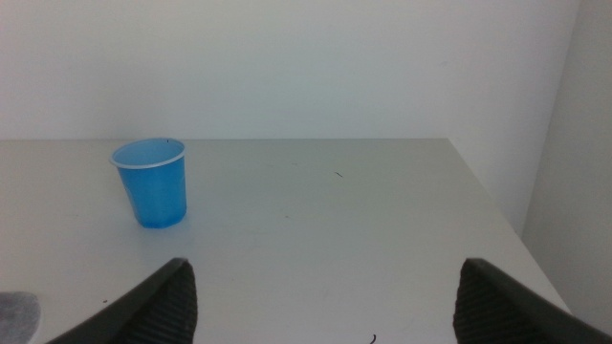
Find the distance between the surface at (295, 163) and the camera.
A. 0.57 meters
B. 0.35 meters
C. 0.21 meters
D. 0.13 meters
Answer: A
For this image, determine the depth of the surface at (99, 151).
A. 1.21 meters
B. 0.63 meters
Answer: B
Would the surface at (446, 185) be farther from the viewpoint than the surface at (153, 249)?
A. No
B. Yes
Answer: B
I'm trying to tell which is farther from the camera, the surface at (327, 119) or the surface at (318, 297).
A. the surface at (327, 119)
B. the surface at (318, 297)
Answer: A
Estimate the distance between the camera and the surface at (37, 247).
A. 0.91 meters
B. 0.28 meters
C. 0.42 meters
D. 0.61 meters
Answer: C
